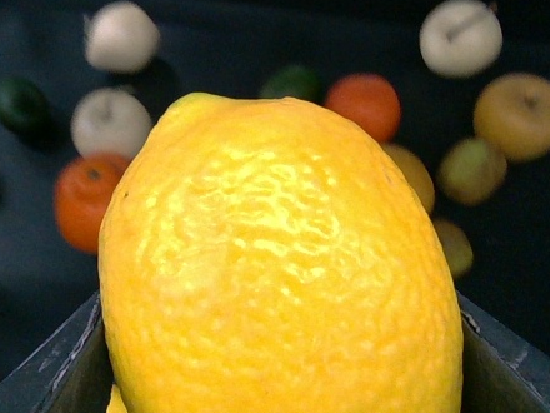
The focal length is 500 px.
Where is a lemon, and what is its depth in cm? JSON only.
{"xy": [285, 292], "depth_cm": 7.1}
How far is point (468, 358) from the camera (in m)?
0.08
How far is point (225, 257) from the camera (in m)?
0.07
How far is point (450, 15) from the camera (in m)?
0.56
